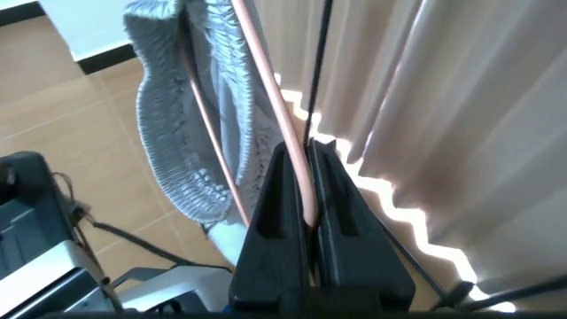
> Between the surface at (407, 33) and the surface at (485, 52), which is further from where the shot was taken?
the surface at (407, 33)
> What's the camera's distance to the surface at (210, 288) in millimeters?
743 mm
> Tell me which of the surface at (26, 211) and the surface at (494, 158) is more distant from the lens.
the surface at (494, 158)
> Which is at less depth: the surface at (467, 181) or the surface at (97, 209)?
the surface at (467, 181)
